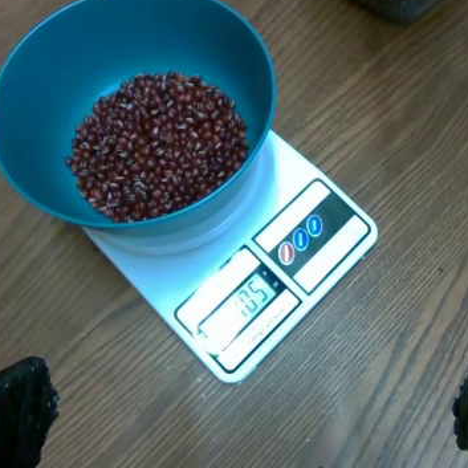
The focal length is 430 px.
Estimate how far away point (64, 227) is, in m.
0.33
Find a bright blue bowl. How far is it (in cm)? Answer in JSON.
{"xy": [127, 32], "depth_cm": 29.7}
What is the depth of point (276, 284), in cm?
29.3
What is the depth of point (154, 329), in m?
0.30
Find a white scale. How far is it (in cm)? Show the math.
Location: (231, 276)
Edge pixels: (158, 311), (308, 161)
Span in pixels = sqrt((308 - 158)^2 + (311 - 161)^2) = 212 px
Physical span ≈ 15.0 cm
Depth = focal length * physical span / span in pixels = 430 * 15.0 / 212 = 30.4 cm
